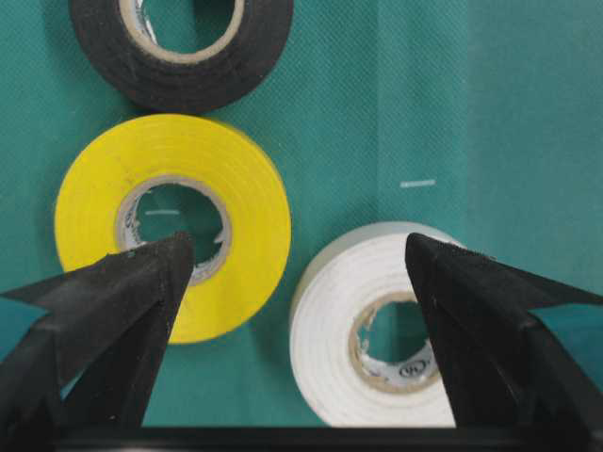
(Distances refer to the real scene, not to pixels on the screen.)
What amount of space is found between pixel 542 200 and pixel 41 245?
183mm

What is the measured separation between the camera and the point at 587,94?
0.707ft

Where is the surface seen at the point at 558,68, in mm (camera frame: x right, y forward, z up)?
(95, 213, 55)

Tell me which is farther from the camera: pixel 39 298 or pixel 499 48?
pixel 499 48

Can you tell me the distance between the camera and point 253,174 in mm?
194

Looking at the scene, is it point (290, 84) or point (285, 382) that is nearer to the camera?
point (290, 84)

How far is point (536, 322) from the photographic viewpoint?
0.089m

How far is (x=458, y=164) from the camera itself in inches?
8.50

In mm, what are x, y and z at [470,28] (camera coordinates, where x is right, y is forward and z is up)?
(62, 207, 67)

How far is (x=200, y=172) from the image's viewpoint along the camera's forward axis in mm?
192

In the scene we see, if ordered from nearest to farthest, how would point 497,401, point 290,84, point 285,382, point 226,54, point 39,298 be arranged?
point 39,298, point 497,401, point 226,54, point 290,84, point 285,382

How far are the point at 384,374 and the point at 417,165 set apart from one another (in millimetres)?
76

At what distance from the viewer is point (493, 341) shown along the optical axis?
0.101 meters

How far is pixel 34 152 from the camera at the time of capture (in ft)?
0.678

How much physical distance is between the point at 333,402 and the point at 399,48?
0.124 meters

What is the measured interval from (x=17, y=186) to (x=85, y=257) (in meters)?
0.039

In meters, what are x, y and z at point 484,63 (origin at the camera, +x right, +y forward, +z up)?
(0.068, 0.210, 0.056)

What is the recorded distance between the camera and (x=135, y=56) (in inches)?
7.28

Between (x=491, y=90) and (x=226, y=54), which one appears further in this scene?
(x=491, y=90)

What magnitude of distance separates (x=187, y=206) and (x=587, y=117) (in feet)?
0.485

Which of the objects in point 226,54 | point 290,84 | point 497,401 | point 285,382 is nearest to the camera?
point 497,401

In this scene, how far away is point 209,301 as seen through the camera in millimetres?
200

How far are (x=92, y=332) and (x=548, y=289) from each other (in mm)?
76
